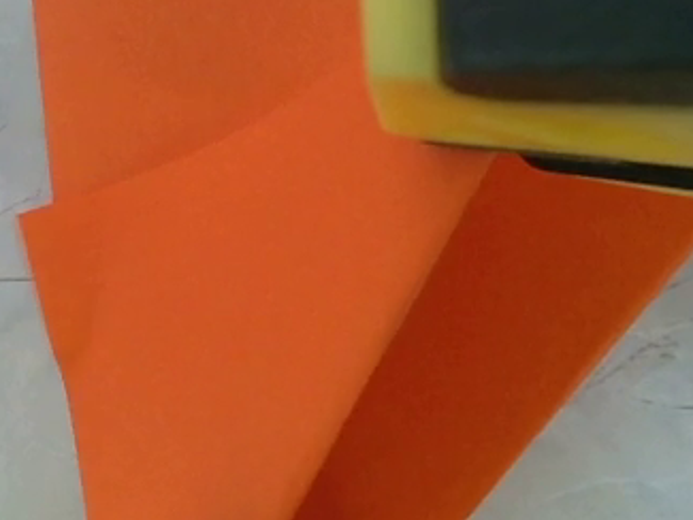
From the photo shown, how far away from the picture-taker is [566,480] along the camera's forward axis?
0.373 feet

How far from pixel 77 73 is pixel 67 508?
6.2 cm

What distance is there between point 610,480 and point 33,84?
0.096 meters

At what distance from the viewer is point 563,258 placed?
11.5cm

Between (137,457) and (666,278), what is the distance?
73 mm

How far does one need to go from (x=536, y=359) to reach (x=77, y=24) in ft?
0.259

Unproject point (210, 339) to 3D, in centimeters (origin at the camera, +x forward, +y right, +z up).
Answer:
(11.0, -1.8, -1.1)

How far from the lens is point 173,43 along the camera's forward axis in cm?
11.5

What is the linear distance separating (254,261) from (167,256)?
1.2cm

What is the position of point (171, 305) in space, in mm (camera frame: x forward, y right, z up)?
(111, -24, -6)

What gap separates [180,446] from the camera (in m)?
0.109

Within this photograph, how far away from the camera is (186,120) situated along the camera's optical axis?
0.377 ft

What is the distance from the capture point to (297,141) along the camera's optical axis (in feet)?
0.368

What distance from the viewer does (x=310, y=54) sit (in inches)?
4.53

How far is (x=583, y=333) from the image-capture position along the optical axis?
0.115 meters

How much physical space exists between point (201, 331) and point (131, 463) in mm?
21

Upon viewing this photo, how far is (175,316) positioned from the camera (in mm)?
111

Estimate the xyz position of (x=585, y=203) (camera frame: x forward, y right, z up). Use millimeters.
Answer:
(116, 30, 7)
